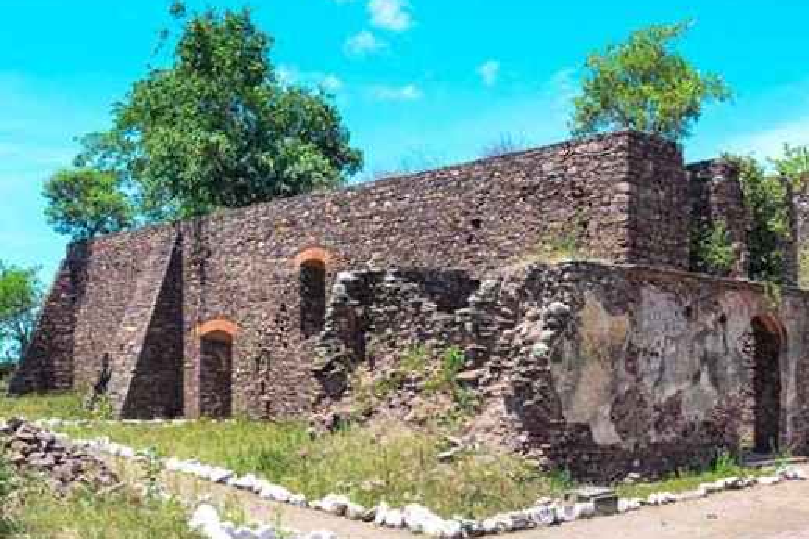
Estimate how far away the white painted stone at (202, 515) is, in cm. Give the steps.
Opposite edges: (188, 520), (220, 520)
Real span ≈ 25.6 cm
Apparent span = 220 - 188 = 32 px
Focal length ≈ 1060 px
Distance = focal length · real span / apparent span = 1060 · 25.6 / 32 = 848.0 cm
